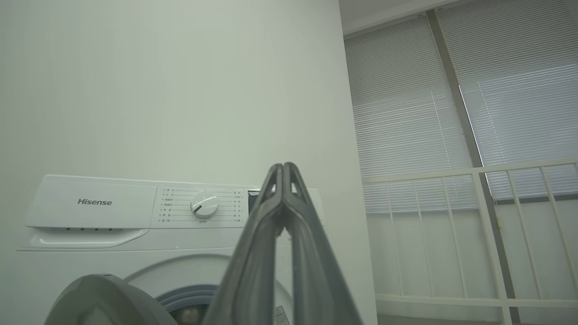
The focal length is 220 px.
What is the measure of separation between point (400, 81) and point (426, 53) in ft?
0.901

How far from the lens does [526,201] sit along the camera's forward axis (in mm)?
1360

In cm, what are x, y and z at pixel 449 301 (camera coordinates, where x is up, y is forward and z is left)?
(-98.3, 145.2, -109.8)

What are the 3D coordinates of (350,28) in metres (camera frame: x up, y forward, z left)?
(1.004, 1.733, -0.500)

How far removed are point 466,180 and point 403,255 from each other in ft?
2.285

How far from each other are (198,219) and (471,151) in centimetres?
180.2

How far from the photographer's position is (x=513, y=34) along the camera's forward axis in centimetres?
146.1

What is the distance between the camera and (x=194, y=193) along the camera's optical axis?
19.19 inches

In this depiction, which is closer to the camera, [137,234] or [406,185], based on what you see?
[137,234]

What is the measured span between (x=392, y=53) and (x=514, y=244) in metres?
1.607

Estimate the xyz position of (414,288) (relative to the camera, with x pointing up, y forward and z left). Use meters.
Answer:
(-0.968, 1.598, -0.937)

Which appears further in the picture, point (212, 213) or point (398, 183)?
point (398, 183)

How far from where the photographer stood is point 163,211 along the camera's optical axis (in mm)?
452

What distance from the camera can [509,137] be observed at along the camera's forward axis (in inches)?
56.28

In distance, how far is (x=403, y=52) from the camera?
5.802 feet

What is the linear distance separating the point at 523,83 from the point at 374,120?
3.249 ft

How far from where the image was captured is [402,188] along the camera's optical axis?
168.7cm

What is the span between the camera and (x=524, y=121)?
1.398 m

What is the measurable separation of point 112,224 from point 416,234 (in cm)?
182.5

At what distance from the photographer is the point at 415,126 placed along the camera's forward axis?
5.529ft

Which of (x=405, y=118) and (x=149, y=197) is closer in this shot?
(x=149, y=197)
